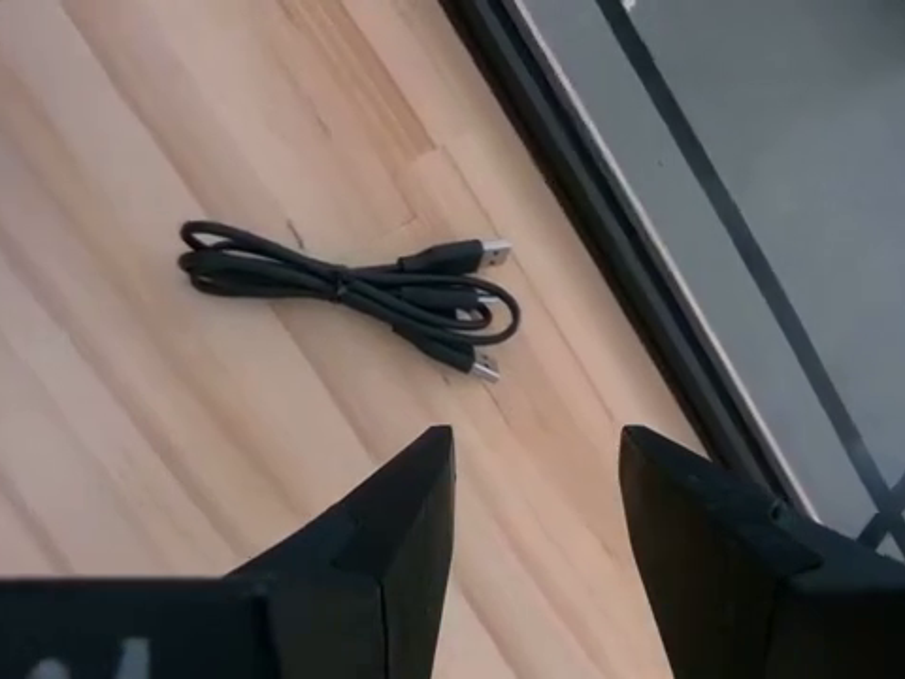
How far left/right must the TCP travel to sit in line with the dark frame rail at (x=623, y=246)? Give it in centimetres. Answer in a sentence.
Lining my fingers up with the dark frame rail at (x=623, y=246) takes a sideways move of 5 centimetres to the right.
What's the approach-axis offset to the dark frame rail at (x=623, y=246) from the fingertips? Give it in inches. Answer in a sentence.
Depth-wise, along the approach, the dark frame rail at (x=623, y=246) lies in front of the fingers by 7 inches.
